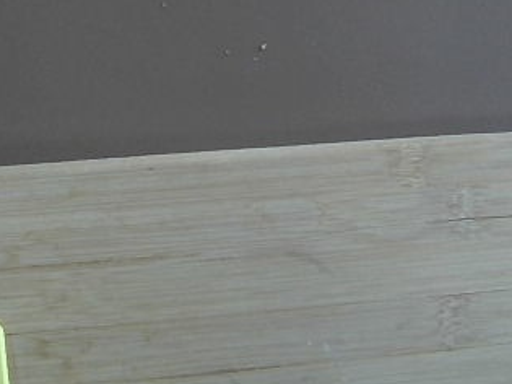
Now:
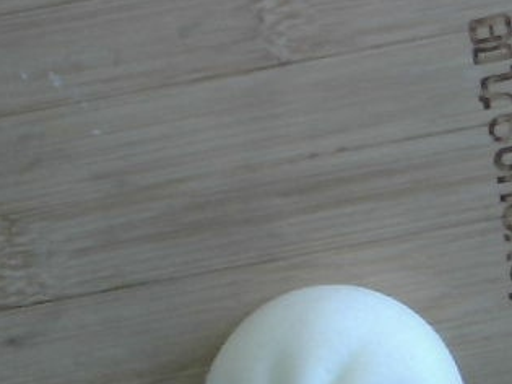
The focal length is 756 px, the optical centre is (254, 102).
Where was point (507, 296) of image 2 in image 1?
out of view
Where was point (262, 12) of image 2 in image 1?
[442, 319]
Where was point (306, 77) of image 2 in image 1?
[461, 357]
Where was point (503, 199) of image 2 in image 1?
out of view
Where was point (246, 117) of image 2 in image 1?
[426, 377]
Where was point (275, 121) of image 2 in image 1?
[441, 381]
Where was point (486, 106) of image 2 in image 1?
out of view
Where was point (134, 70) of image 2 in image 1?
[369, 346]
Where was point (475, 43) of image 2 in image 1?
out of view
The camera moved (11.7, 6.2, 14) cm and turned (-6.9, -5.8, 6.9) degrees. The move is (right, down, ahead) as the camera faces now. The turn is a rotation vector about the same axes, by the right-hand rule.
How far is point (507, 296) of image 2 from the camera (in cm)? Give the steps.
Match in image 1: out of view, so can't triangulate
Depth ≈ 18.6 cm
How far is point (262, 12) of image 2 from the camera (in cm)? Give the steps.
Match in image 1: (442, 319)
Lens distortion: small
Without the rotation = (442, 319) rotated by (6.9, 5.8, -6.9) degrees = (539, 200)
Shift in x = 539 - 262 = 277 px
Pixels from centre = 539 - 254 = 285 px
Depth = (focal length × move right - pixels from centre × move ahead) / shift = (756 × 11.7 - 285 × 14) / 277 = (8845.2 - 3990) / 277 = 4855.2 / 277 = 17.5 cm
